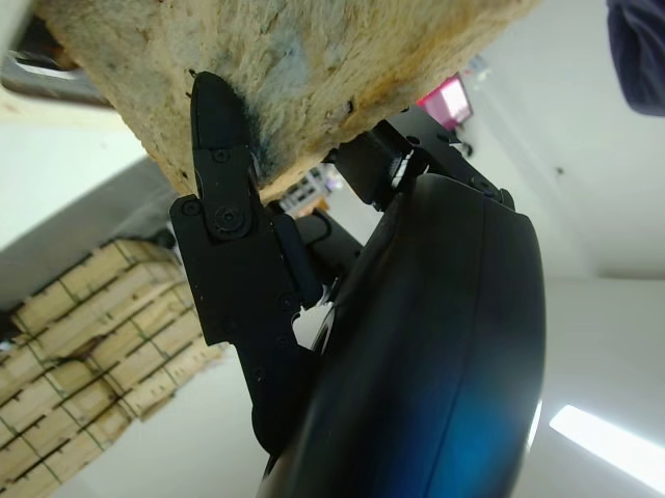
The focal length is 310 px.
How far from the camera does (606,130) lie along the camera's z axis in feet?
6.95

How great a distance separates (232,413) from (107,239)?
7.324ft

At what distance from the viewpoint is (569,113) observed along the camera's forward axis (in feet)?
7.26

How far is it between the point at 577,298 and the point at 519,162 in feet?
4.92

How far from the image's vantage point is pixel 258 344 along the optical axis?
2.85 inches

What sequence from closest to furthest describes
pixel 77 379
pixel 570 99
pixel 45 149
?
pixel 45 149 < pixel 570 99 < pixel 77 379

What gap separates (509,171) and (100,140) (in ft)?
10.79

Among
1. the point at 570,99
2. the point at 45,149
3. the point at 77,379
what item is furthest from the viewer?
the point at 77,379

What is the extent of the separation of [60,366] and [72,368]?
0.322 feet

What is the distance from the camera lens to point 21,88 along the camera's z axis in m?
0.11

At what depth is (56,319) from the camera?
9.445ft

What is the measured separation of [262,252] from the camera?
0.253 feet

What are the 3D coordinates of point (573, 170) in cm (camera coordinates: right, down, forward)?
(200.6, -60.3, 249.7)

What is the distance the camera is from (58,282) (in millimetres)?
2955

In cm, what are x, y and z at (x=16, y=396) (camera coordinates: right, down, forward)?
(-265.3, 130.8, 261.0)

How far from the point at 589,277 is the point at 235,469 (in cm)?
419.9

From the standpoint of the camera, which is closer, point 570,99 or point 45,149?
point 45,149

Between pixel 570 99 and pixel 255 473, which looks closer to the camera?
pixel 570 99

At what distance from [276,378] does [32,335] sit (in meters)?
3.86

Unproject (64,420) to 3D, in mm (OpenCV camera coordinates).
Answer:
(-2183, 1481, 2585)

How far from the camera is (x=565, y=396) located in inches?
91.73

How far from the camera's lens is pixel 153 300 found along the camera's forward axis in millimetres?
3301
